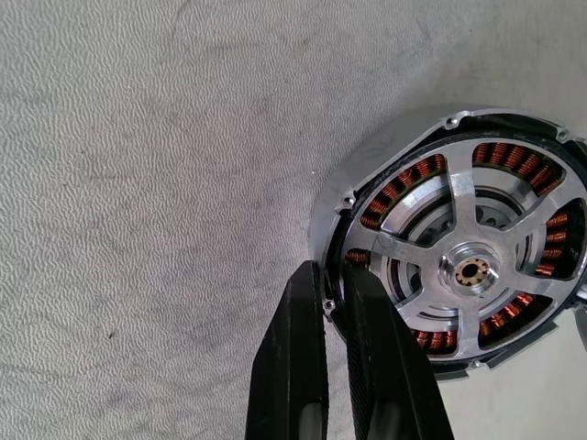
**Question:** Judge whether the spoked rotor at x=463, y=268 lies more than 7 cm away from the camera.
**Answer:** Yes.

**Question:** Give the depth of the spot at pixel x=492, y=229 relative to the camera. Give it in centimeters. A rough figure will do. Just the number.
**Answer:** 10

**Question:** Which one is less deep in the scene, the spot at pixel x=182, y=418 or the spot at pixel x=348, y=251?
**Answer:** spot at pixel x=348, y=251

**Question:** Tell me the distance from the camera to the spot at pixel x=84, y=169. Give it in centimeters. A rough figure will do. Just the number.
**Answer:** 9

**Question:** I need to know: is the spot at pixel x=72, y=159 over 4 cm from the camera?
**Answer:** Yes.

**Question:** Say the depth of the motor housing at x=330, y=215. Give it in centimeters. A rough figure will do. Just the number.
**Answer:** 10

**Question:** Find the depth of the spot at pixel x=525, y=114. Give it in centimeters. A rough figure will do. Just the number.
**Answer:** 9

